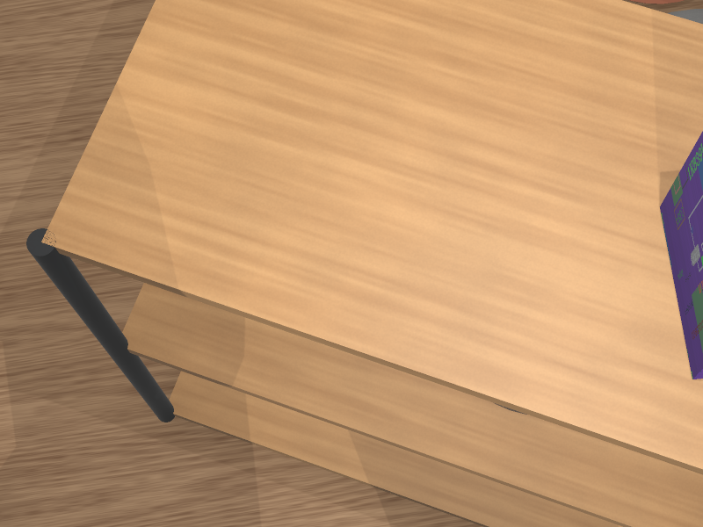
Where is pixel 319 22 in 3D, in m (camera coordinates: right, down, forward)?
(-0.012, -0.092, 0.472)

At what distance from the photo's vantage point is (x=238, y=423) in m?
0.696

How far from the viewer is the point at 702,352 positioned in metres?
0.406

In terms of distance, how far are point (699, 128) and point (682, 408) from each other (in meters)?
0.106

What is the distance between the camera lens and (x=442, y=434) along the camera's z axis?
554mm

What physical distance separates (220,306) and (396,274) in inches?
2.50

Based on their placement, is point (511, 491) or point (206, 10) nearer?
point (206, 10)

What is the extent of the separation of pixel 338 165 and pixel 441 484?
28.4 cm

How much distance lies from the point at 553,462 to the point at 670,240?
0.153m

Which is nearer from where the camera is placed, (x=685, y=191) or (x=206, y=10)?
(x=685, y=191)

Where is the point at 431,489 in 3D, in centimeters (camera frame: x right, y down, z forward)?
(4.4, 12.4, 68.1)

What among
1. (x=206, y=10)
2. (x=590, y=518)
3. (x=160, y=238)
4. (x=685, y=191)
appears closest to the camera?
(x=685, y=191)

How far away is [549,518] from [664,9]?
0.333 metres

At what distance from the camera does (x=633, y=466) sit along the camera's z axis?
548mm

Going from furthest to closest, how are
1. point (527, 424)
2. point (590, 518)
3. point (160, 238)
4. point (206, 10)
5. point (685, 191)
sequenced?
point (590, 518) > point (527, 424) > point (206, 10) > point (160, 238) > point (685, 191)

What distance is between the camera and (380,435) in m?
0.555

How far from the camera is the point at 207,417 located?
697mm

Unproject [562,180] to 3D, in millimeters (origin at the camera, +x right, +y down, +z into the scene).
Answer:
(76, -30, 448)

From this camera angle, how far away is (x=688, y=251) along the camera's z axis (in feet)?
1.350

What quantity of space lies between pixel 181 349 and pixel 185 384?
0.452 feet

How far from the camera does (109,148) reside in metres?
0.456

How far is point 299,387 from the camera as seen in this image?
56.3cm

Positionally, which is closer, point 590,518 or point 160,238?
point 160,238
